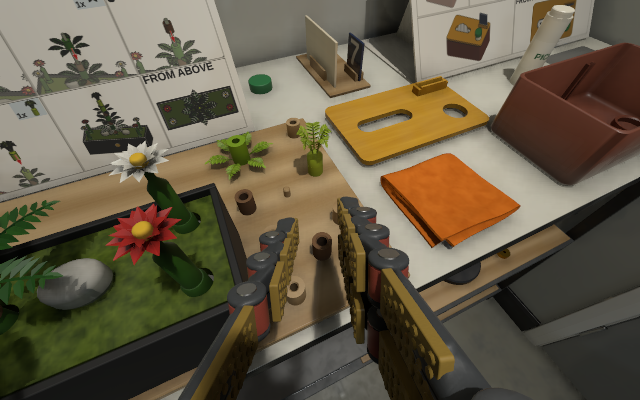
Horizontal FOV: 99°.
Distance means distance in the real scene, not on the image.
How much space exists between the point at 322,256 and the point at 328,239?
18 mm

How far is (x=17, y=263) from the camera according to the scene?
0.418ft

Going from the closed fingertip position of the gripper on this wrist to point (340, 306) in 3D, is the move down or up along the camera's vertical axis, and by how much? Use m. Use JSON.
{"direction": "down", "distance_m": 0.064}

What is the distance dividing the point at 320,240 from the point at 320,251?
14mm

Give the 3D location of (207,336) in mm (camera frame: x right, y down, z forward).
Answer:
(-69, 84, 169)

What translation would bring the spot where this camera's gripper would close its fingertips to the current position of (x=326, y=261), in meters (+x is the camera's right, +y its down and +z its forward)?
(0.007, 0.032, 0.090)

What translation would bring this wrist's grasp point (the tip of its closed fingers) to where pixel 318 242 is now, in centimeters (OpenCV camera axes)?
(0.0, 1.4, 8.8)

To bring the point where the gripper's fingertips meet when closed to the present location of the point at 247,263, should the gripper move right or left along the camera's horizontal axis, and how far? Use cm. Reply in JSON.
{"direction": "left", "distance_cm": 3.2}

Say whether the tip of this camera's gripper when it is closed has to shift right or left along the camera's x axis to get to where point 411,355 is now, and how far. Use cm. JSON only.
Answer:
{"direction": "right", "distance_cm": 2.5}

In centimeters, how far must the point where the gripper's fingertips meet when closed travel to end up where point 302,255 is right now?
9.9

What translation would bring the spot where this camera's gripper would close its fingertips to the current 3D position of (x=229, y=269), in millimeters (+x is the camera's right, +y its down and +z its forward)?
(-57, 19, 7)

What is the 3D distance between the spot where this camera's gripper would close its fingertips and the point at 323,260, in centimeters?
9.5

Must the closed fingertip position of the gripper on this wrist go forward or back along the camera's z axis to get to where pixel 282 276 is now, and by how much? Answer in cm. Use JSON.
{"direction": "back", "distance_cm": 4.7}

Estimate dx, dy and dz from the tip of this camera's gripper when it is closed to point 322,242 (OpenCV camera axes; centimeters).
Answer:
(0.3, 1.4, 9.0)

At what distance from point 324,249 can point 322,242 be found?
1.8cm

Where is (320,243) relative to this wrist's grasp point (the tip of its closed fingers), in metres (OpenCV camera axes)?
(0.002, 0.015, 0.091)

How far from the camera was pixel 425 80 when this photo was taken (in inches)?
16.52

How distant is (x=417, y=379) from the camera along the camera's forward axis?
6.9 centimetres

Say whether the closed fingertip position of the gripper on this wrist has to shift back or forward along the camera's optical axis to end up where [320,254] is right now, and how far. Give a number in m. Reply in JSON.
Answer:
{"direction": "forward", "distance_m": 0.080}

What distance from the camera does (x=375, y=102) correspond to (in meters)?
0.410
